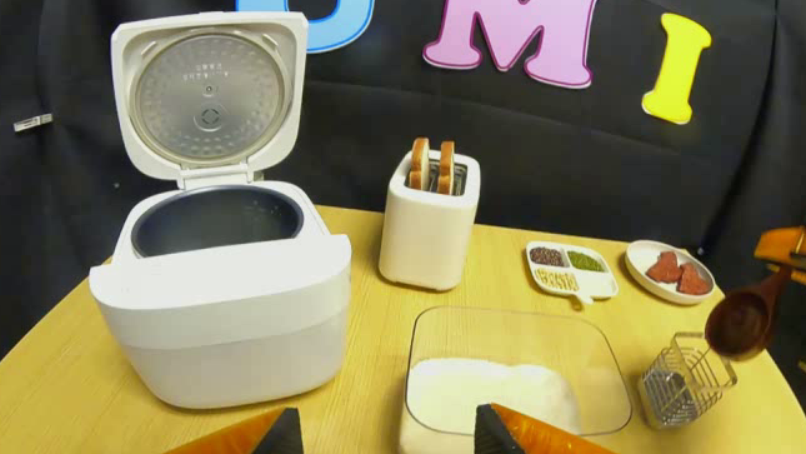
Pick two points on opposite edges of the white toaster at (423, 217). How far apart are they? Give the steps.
Physical size ≈ 11.8 cm
Opposite edges: (385, 210), (471, 226)
Apparent size = √((471 − 385)² + (226 − 210)²) = 87 px
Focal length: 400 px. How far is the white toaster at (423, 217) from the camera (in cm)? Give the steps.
Depth = focal length × physical size / apparent size = 400 × 11.8 / 87 = 54.3 cm
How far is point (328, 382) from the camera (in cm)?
38.1
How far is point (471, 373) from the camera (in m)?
0.401
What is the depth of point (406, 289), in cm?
58.5
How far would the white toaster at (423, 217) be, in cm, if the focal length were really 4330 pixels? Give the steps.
Depth = focal length × physical size / apparent size = 4330 × 11.8 / 87 = 587.3 cm
